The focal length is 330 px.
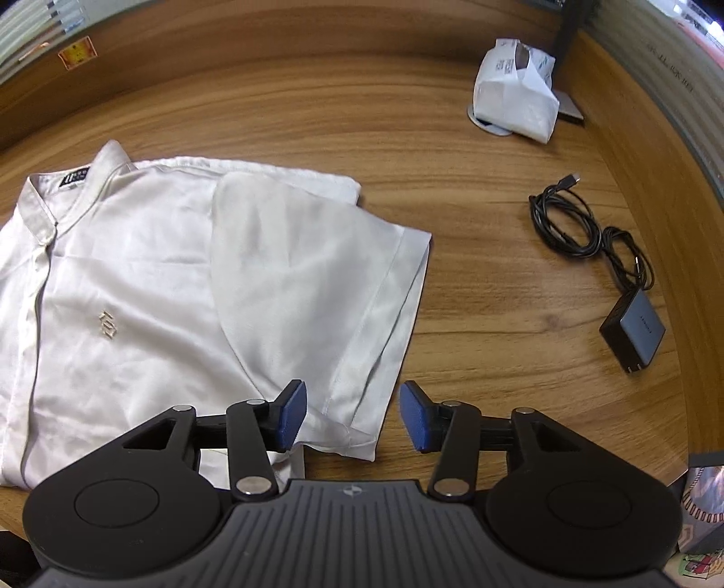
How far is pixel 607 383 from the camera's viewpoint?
222mm

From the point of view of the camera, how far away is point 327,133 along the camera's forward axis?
28.4 cm

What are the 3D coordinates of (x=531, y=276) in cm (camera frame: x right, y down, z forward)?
(14.7, -3.0, 24.6)

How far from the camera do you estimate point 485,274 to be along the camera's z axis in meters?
0.24

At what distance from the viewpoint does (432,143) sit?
0.28m

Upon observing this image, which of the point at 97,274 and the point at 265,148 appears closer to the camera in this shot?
the point at 97,274

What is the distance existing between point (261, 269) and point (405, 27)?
34.6 cm

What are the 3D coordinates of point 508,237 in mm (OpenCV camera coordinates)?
(132, -63, 256)

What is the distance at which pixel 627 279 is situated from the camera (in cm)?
24.2

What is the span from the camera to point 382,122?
291mm

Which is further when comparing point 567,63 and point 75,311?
point 567,63

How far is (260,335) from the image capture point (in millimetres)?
212

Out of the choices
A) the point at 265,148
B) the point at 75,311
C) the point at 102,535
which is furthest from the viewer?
the point at 265,148

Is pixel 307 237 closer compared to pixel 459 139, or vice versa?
pixel 307 237

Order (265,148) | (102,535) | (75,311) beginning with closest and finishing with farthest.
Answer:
(102,535) → (75,311) → (265,148)

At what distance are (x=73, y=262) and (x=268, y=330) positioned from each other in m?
0.20

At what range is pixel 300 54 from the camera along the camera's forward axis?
0.33m

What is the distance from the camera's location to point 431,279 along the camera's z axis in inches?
9.45

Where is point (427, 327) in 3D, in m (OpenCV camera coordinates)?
(0.053, 0.010, 0.229)

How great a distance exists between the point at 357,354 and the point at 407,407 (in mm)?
101

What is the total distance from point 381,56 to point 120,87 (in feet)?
1.16

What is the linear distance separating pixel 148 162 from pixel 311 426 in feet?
0.94

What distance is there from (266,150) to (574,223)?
300 millimetres
